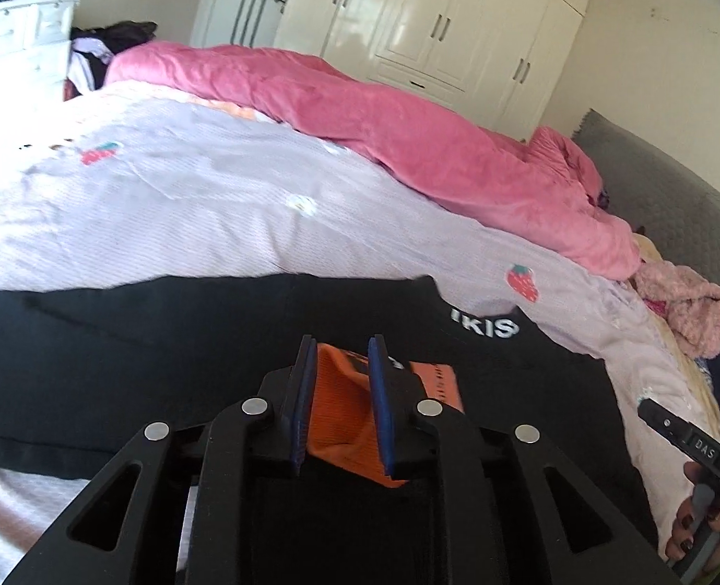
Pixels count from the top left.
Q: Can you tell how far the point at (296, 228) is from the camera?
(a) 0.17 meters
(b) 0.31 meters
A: (b)
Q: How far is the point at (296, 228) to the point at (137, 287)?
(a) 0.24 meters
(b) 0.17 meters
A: (b)
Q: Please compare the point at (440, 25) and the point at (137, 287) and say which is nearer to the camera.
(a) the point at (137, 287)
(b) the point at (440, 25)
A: (a)
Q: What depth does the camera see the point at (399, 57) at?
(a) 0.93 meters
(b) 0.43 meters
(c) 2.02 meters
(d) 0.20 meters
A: (c)
